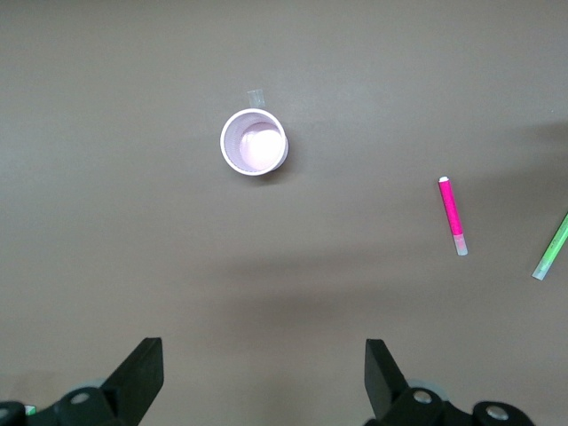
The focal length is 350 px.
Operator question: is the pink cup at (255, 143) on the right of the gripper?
no
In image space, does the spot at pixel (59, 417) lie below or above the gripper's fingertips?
below
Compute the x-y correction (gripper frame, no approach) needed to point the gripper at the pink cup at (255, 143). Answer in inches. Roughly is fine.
left by 2 and up by 6
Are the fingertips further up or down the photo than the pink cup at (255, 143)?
down
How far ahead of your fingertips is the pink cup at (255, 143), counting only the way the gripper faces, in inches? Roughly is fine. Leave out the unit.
16
